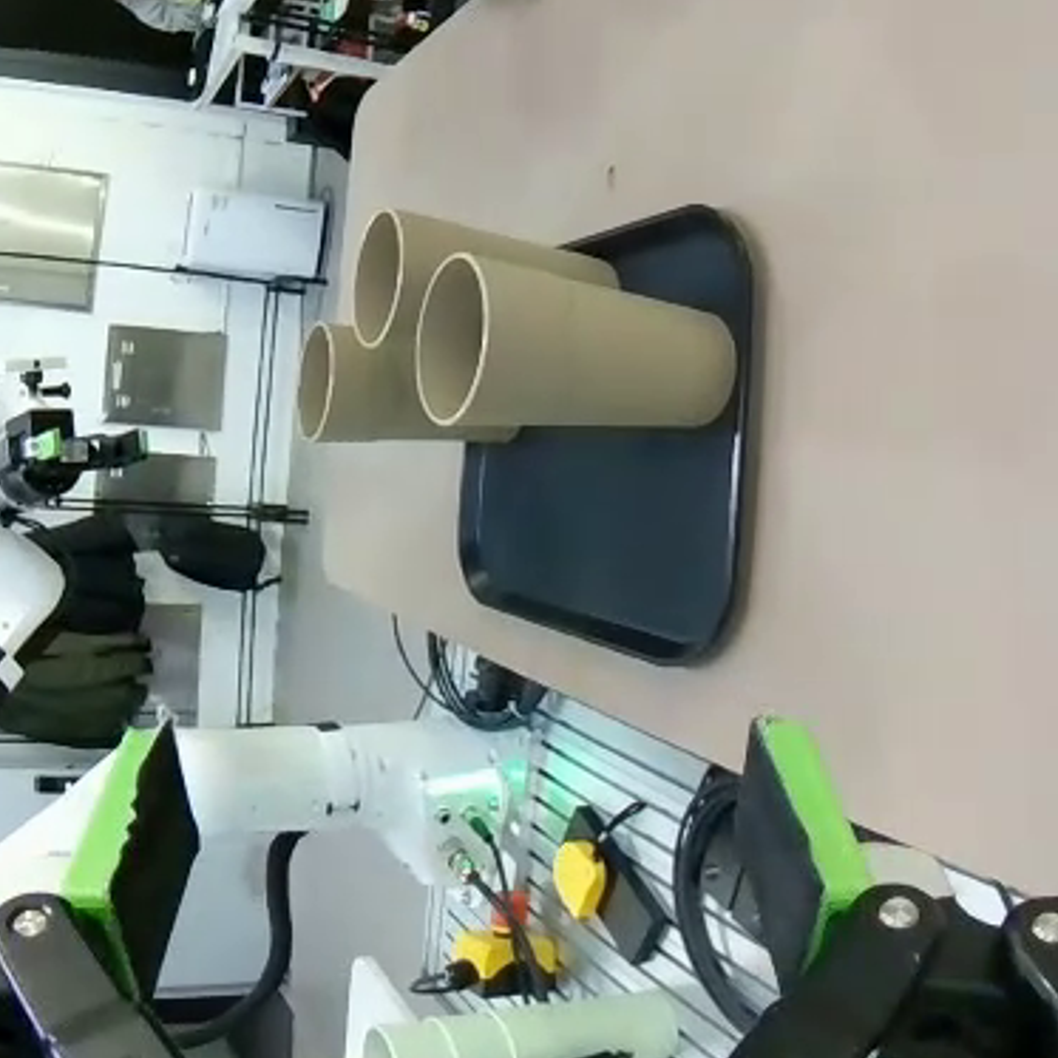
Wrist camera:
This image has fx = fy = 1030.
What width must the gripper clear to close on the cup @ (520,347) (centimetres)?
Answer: Probably around 7.1 centimetres.
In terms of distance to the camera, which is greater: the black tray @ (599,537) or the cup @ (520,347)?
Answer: That's the black tray.
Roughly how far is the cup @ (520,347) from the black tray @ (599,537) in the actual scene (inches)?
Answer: 8.7 inches
